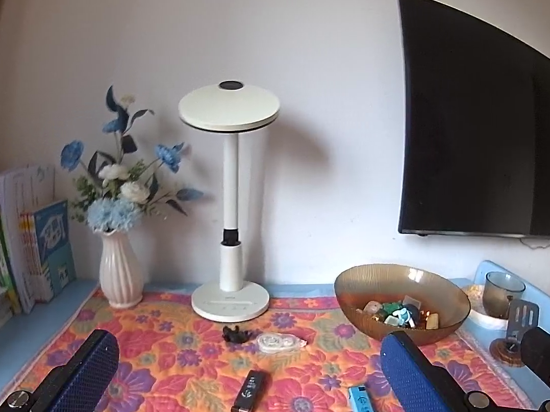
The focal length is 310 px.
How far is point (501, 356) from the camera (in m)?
0.400
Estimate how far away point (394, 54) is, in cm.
57.7
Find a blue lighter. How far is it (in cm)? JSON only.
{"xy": [364, 410], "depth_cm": 33.3}
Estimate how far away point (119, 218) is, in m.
0.534
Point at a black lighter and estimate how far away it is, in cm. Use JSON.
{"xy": [249, 392], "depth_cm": 37.7}
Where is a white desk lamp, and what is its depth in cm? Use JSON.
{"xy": [228, 217], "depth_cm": 61.9}
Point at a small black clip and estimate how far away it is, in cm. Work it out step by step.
Location: (235, 335)
Edges: (222, 335), (254, 335)
Size in the image = 254 − 222 = 32 px
True size ≈ 5.4 cm
Distance = focal length × true size / size in the image = 310 × 5.4 / 32 = 52.3 cm
